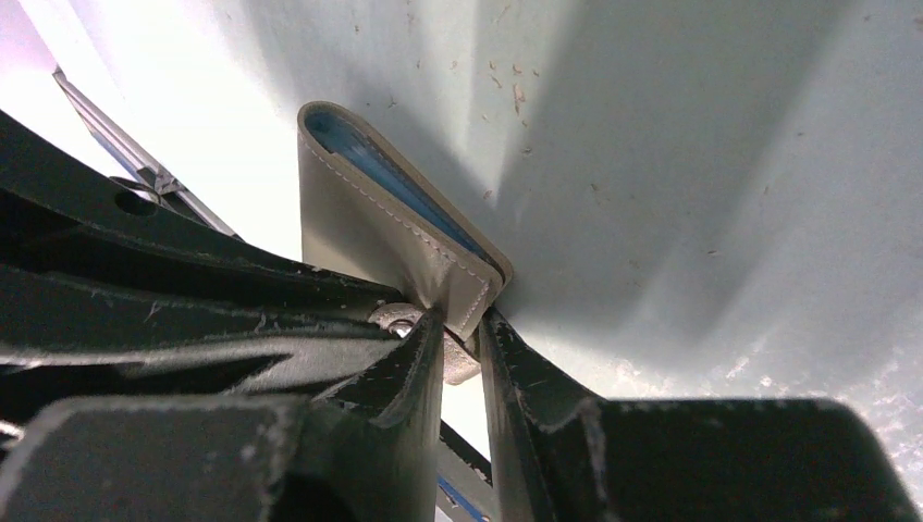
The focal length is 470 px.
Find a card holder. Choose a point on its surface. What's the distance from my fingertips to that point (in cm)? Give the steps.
Where the fingertips would meet: pixel (463, 317), depth ≈ 14.9 cm
Card holder: pixel (385, 233), depth ≈ 13.5 cm
Ahead = object depth − fingertip depth = 13.5 − 14.9 = -1.4 cm
Right of the fingertips ≈ -2.2 cm
Down from the fingertips ≈ -2.6 cm
Distance = √(ahead² + right² + down²) = √((-1.4)² + (-2.2)² + (-2.6)²) = 3.7 cm
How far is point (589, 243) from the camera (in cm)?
10.3
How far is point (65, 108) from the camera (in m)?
0.541
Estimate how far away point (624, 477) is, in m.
0.032
